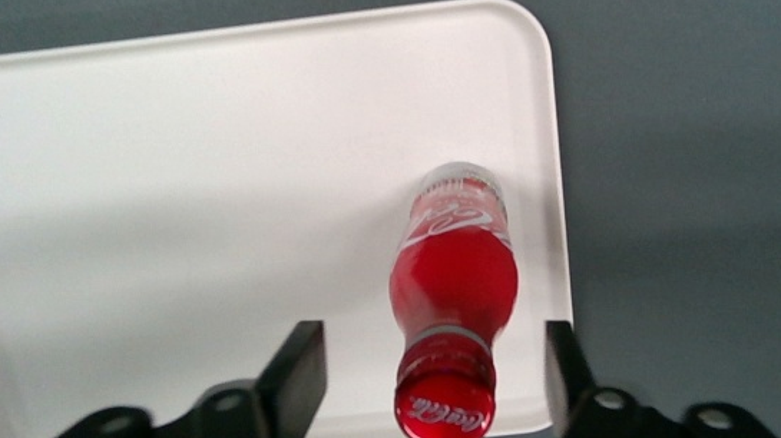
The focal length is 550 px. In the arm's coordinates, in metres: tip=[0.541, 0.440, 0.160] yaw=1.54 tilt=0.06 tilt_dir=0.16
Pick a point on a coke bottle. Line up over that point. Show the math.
Coke bottle: at (456, 292)
Spot straight below the gripper: (434, 283)
Gap right in the picture ≈ 0.008 m
Gap up in the picture ≈ -0.004 m
Picture right, in the arm's axes = (cos(yaw), sin(yaw)) = (cos(1.54), sin(1.54)) = (0.031, 1.000)
Picture up, in the arm's axes = (-sin(yaw), cos(yaw)) = (-1.000, 0.031)
Move = gap right · picture right + gap up · picture up = 0.008 · (0.031, 1.000) + (-0.004) · (-1.000, 0.031) = (0.004, 0.008) m
Goal = tip + move = (0.541, 0.440) + (0.004, 0.008) = (0.545, 0.448) m
Length of the move = √(0.004² + 0.008²) = 0.009 m
Lined up already (within 0.02 m)? 0.009 < 0.02, so yes
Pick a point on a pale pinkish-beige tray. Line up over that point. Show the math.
Pale pinkish-beige tray: at (214, 169)
Spot straight below the gripper: (434, 283)
Gap right in the picture ≈ -0.134 m
Gap up in the picture ≈ 0.016 m
Picture right, in the arm's axes = (cos(yaw), sin(yaw)) = (cos(1.54), sin(1.54)) = (0.031, 1.000)
Picture up, in the arm's axes = (-sin(yaw), cos(yaw)) = (-1.000, 0.031)
Move = gap right · picture right + gap up · picture up = -0.134 · (0.031, 1.000) + 0.016 · (-1.000, 0.031) = (-0.020, -0.134) m
Goal = tip + move = (0.541, 0.440) + (-0.020, -0.134) = (0.521, 0.306) m
Length of the move = √((-0.020)² + (-0.134)²) = 0.135 m
Lined up already (within 0.02 m)? 0.135 ≥ 0.02, so no
